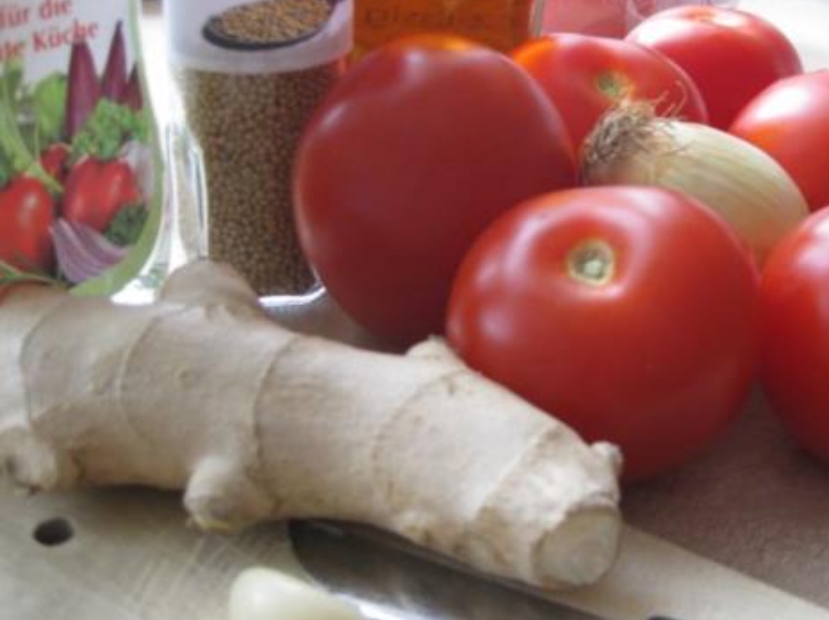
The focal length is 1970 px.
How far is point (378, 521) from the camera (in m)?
0.41
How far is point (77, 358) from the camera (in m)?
0.42
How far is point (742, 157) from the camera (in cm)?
50.0
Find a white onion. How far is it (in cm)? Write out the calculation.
Position in the image: (697, 171)
Endpoints: (596, 129), (804, 216)
Apparent size = √((804 - 596)² + (216 - 129)²) = 225 px
True size ≈ 5.7 cm
Distance = focal length × true size / apparent size = 1970 × 5.7 / 225 = 49.9 cm
